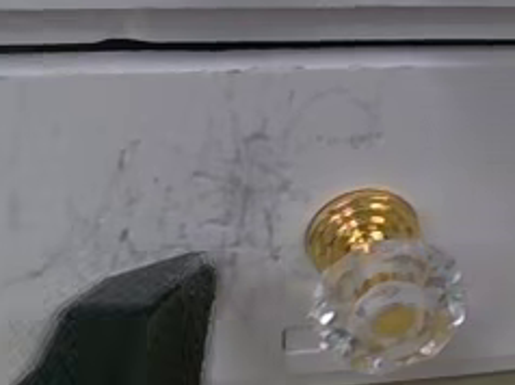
### Width across the gold-and-crystal knob at (390, 297), please. Report lengths in centimeters.
1.6 centimeters

### What's the camera depth reading for the gold-and-crystal knob at (390, 297)? Report lengths in centimeters.
9.5 centimeters

